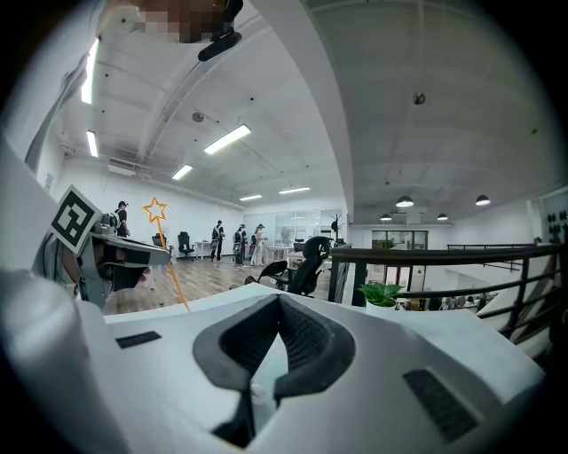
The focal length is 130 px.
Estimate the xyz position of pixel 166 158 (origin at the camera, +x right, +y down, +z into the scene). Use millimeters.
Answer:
(-3725, -2288, 3148)

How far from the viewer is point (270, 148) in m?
3.23

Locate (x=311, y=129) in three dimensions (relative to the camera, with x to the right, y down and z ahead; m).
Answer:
(0.632, -2.203, 2.505)

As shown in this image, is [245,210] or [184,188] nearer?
[184,188]

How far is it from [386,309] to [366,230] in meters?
6.90

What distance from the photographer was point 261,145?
3.13m

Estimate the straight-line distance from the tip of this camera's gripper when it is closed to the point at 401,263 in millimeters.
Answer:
766

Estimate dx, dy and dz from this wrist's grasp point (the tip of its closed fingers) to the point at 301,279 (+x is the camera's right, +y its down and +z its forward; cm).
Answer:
(13.4, 30.0, 79.8)

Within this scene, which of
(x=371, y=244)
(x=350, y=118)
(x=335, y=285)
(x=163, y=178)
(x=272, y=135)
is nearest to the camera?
(x=335, y=285)

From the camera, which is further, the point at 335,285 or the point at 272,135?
the point at 272,135

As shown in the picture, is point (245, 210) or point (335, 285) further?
point (245, 210)

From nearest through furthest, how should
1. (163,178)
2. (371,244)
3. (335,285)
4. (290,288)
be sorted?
(335,285), (290,288), (163,178), (371,244)

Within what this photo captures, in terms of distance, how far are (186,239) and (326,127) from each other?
19.252ft

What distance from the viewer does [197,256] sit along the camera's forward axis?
17.087ft

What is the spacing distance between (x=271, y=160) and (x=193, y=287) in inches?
153.79

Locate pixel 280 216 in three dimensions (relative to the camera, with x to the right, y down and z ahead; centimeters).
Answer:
(-9.7, -53.9, 549.6)

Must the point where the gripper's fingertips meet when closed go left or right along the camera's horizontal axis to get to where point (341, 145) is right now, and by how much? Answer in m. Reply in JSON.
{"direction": "right", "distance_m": 0.674}

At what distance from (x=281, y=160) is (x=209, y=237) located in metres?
4.45

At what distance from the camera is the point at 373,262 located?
618 millimetres

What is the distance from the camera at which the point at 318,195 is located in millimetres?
5066

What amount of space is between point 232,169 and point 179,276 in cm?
370.4

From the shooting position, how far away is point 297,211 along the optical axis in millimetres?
5282

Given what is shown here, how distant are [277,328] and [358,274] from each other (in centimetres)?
73.4

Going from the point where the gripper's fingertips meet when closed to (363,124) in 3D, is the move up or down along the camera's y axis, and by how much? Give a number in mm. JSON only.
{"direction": "up", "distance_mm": 2172}

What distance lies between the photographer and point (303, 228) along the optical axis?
5.16m

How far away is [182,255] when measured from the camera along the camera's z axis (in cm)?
463.5

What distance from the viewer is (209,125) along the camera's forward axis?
2285mm
